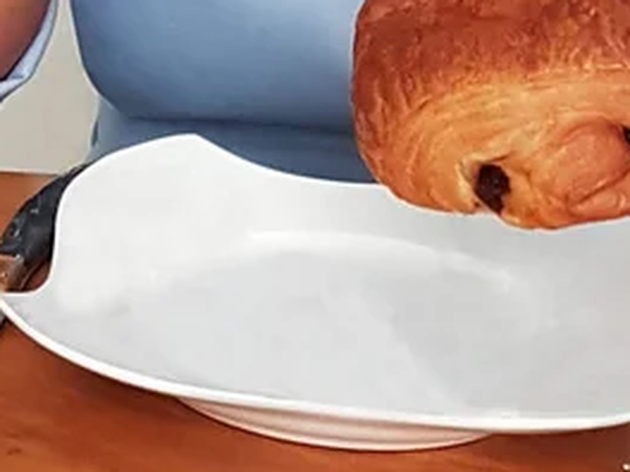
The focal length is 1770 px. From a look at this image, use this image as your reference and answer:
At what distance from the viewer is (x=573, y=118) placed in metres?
0.69

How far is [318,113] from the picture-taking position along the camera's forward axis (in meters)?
1.07

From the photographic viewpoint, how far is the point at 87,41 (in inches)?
43.7

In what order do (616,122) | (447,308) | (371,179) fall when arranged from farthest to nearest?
(371,179)
(447,308)
(616,122)

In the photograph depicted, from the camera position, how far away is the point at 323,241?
2.92 feet

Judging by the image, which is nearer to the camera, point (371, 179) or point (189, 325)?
point (189, 325)

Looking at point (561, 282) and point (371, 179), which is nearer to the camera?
point (561, 282)

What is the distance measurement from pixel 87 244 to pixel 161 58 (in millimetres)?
279

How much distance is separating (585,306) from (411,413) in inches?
6.8

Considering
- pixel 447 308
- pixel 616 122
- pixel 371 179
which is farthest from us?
pixel 371 179

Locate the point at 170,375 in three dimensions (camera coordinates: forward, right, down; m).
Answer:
(0.74, -0.06, 0.06)

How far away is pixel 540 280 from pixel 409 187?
0.15 m

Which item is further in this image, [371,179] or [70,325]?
[371,179]

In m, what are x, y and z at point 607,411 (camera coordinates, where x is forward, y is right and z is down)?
(0.71, 0.12, 0.07)

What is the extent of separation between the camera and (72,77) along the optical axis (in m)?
1.82

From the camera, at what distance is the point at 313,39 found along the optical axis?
104cm

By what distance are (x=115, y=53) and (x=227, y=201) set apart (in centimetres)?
24

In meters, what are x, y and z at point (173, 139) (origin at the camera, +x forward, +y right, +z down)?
(0.90, -0.07, -0.05)

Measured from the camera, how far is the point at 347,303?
831 mm

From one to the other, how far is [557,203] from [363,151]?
0.08m

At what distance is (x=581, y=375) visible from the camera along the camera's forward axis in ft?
2.52

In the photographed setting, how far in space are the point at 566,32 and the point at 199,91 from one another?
425 mm

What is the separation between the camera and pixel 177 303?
2.65 feet
